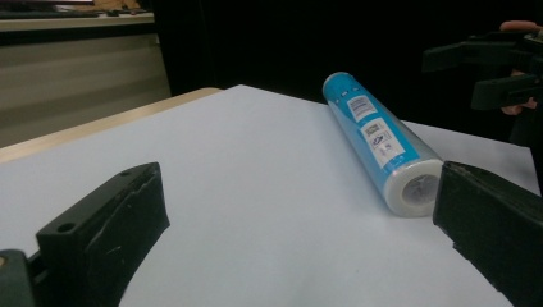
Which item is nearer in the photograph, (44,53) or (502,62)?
(502,62)

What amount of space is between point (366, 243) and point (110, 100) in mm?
1538

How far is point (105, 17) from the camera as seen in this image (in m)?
1.265

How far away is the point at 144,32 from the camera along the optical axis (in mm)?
1418

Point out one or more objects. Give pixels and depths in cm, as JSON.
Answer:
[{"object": "roll", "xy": [374, 137], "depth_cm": 27.6}]

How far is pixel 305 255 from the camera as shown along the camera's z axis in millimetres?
208

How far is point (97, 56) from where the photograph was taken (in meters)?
1.314

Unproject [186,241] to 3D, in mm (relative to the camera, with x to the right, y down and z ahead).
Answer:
(-66, 69, 216)

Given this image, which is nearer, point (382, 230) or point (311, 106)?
point (382, 230)

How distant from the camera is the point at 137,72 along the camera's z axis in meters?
1.493

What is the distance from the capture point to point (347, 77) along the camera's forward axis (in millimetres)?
442

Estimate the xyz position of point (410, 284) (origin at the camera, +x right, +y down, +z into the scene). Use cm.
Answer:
(9.6, 9.1, 18.9)

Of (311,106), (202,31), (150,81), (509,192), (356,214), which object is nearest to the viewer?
(509,192)

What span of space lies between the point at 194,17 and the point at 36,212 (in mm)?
1070

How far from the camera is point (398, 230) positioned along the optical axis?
233mm

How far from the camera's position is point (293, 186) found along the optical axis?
0.285 meters

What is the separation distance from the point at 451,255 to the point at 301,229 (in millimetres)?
116

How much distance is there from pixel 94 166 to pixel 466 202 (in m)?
0.334
